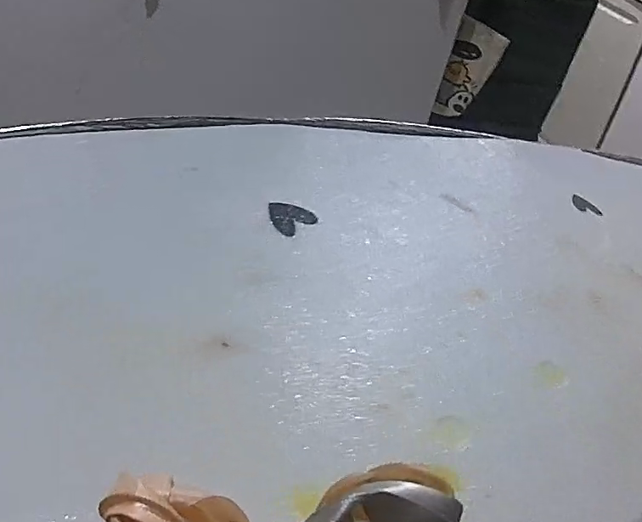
the tabletop at (182, 282) depth value (millimetres):
273
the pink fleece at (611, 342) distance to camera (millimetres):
Not in this picture
